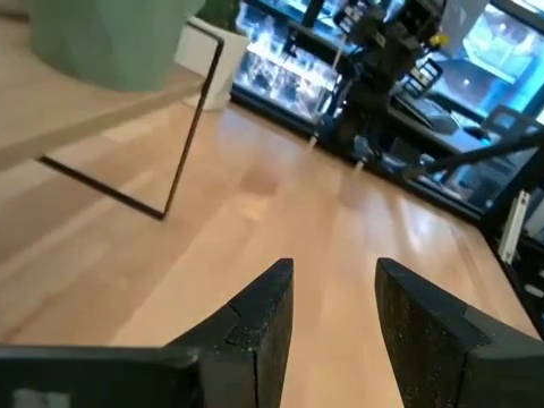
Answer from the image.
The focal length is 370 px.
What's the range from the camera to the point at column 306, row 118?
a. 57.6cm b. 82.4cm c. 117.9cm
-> b
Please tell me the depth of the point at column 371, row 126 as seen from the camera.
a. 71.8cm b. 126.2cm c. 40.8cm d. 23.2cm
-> a
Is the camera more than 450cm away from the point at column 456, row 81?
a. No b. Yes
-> a
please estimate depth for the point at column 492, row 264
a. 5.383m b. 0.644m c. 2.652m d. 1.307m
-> b
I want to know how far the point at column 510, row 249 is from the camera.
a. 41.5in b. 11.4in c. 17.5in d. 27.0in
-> d
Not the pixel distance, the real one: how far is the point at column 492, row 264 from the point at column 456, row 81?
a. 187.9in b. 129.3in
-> b
